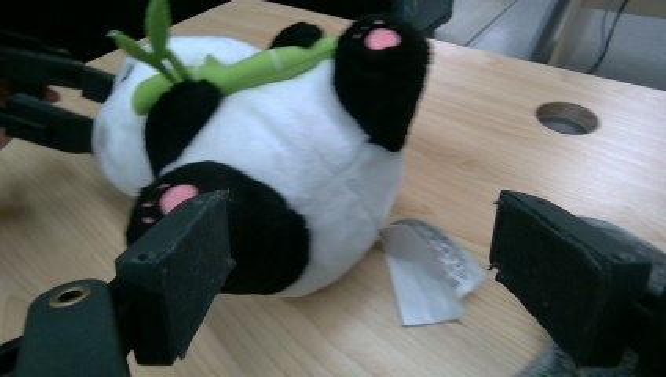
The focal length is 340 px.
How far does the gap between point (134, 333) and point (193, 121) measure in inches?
5.12

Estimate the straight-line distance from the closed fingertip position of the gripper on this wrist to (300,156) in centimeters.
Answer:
5.7

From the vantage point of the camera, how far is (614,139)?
27.7cm

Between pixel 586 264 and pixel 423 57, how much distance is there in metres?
0.12

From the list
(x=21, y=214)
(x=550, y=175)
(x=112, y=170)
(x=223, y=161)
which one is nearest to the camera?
(x=223, y=161)

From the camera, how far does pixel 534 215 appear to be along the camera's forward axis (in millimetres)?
77

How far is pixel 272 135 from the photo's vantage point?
6.31 inches

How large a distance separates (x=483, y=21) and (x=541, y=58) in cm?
63.5

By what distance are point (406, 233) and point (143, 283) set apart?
6.84 inches

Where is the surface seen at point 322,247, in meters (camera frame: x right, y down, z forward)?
(-0.005, 0.029, 0.168)

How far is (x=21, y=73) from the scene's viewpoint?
0.23 meters

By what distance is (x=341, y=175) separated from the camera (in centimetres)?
16.7

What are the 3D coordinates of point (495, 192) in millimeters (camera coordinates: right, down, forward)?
(120, 3, 250)

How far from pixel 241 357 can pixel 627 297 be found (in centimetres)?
17.9

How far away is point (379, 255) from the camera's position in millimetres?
223

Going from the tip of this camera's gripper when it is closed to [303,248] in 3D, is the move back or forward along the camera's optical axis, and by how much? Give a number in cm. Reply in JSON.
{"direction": "forward", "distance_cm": 4.8}

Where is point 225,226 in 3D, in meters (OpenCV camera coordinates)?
(-0.028, 0.010, 0.090)

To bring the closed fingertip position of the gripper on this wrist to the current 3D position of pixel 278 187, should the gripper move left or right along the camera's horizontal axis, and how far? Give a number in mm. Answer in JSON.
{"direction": "left", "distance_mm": 33}

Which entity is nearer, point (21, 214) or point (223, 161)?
point (223, 161)

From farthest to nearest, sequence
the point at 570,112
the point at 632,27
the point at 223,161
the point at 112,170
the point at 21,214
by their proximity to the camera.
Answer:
the point at 632,27 > the point at 570,112 > the point at 21,214 > the point at 112,170 > the point at 223,161

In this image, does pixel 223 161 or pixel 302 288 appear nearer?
pixel 223 161

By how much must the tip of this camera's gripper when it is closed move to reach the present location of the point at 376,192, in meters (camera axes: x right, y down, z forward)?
(0.015, -0.004, 0.071)

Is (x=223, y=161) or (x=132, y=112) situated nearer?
(x=223, y=161)

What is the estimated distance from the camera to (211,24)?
525 millimetres

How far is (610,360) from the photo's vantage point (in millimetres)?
64

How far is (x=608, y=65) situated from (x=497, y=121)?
1334 millimetres

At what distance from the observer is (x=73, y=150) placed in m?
0.21
